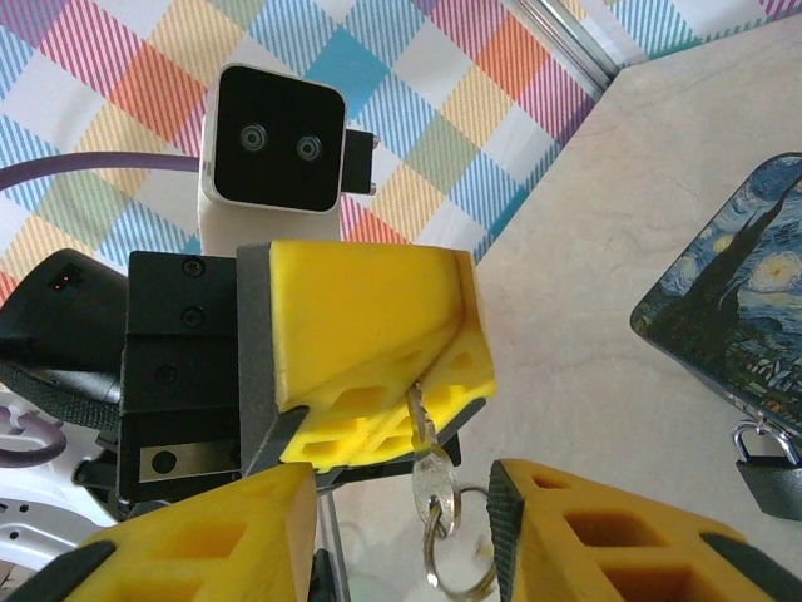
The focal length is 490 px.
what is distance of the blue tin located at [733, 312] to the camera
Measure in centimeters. 24.3 centimeters
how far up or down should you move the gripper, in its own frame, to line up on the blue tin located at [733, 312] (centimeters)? 4.0 centimeters down
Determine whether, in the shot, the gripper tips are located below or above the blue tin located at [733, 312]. below
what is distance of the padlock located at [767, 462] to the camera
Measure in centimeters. 24.0 centimeters
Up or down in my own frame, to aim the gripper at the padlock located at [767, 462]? down
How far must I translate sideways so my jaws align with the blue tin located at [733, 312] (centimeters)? 16.7 centimeters to the right
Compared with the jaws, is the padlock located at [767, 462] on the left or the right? right
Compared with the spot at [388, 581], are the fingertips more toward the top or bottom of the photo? top
